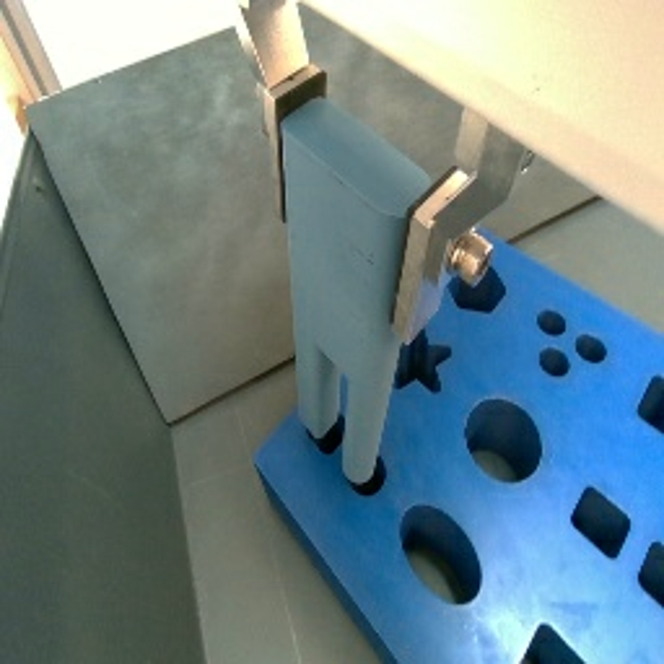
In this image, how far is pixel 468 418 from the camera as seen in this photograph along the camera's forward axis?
0.831 ft

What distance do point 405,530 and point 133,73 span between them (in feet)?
1.03

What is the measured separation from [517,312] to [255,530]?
21.8 centimetres

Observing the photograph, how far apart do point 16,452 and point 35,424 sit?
1.9 centimetres

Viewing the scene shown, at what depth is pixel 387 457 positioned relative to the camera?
24.4 cm

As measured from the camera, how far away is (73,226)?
1.018ft

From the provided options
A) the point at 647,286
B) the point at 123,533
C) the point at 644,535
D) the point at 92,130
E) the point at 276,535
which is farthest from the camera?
the point at 647,286

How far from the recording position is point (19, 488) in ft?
0.60

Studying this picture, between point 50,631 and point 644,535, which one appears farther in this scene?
point 644,535

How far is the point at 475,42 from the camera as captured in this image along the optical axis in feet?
0.23

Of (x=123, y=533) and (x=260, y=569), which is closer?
(x=123, y=533)

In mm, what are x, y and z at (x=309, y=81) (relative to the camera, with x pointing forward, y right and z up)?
(139, -5, 65)

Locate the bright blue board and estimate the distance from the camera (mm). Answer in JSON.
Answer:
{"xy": [533, 509], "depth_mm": 218}

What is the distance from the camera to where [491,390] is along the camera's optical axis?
25.8cm

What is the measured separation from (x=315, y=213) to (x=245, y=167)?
20.7 centimetres

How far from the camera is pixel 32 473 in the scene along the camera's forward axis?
0.629 feet

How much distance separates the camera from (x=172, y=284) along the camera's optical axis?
0.32 m

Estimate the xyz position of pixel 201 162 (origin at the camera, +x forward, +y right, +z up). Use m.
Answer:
(0.323, -0.098, 0.103)
